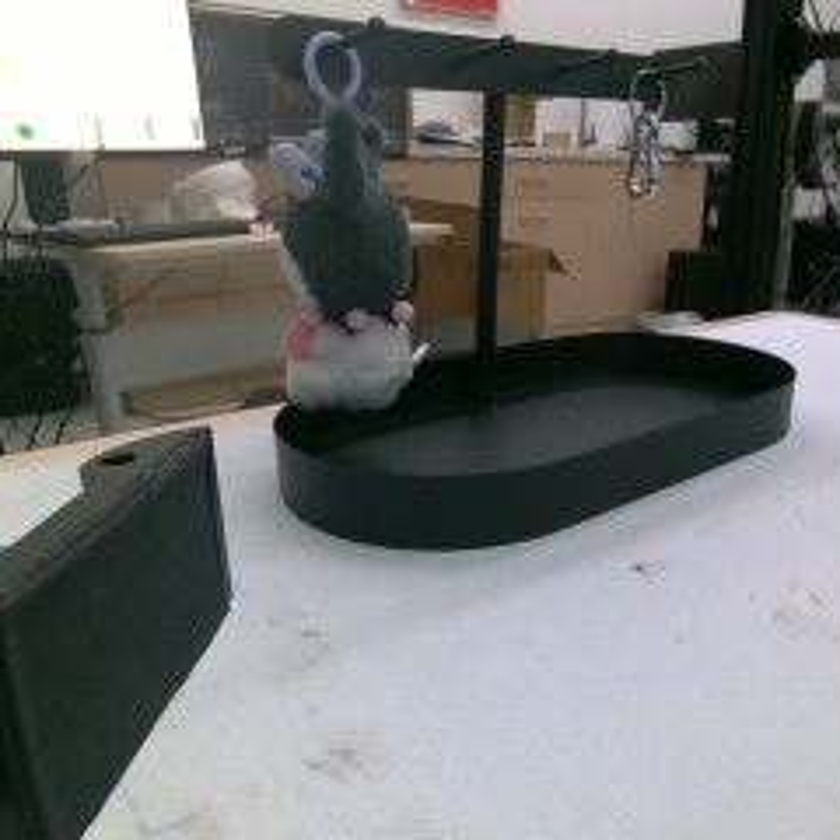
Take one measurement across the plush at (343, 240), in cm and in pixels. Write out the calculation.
Actual size ≈ 12.6 cm
Edge pixels: (334, 103), (355, 406)
Size in the image = √((355 − 334)² + (406 − 103)²) = 304 px
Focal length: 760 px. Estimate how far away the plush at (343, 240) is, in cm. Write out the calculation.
Depth = focal length × actual size / size in the image = 760 × 12.6 / 304 = 31.5 cm
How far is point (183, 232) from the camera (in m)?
1.510
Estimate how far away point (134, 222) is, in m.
1.675
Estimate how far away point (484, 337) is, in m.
0.423
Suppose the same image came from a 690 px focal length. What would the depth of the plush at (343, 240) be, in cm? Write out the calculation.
Depth = focal length × actual size / size in the image = 690 × 12.6 / 304 = 28.6 cm
